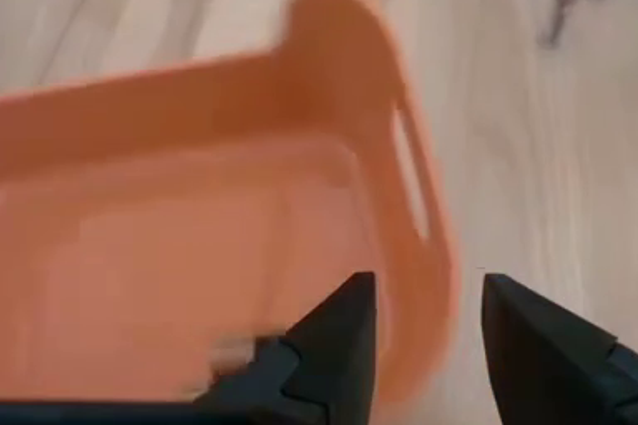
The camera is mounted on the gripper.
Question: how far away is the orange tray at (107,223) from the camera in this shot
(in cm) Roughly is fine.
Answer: 23 cm

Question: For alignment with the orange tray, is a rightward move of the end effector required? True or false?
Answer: False

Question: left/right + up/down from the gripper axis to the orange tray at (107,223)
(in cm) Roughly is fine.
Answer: 13 cm left; 3 cm down

